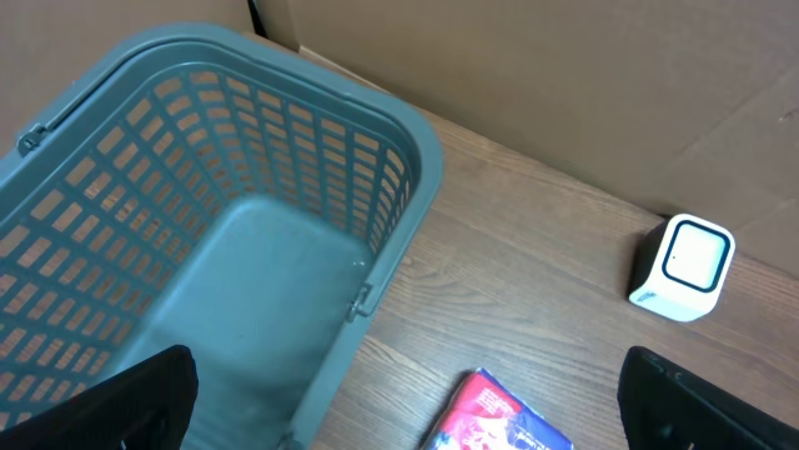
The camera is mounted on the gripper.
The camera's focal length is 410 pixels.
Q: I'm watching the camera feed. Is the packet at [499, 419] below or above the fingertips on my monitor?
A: below
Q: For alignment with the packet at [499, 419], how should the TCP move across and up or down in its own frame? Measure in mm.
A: right 111 millimeters, down 321 millimeters
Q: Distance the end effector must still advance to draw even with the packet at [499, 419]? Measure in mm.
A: ~240 millimeters
